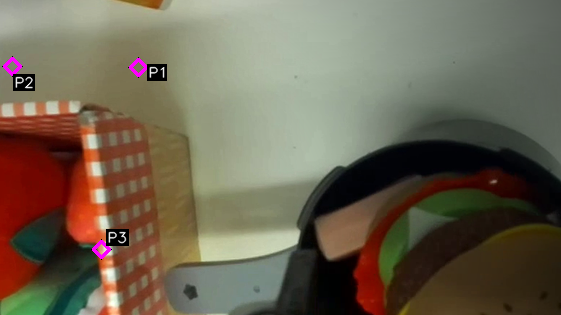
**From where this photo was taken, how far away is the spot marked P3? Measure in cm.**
22.2 centimeters.

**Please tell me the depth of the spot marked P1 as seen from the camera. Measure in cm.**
Around 32.2 centimeters.

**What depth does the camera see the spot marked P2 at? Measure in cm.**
Roughly 35.4 centimeters from the viewpoint.

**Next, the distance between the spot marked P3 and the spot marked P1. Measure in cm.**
Close to 13.3 centimeters.

